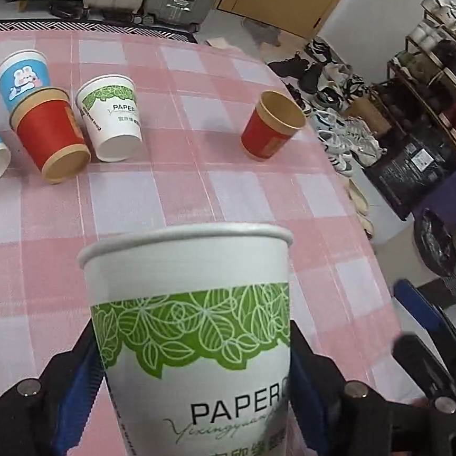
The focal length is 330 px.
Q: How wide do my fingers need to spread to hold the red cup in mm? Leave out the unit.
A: 62
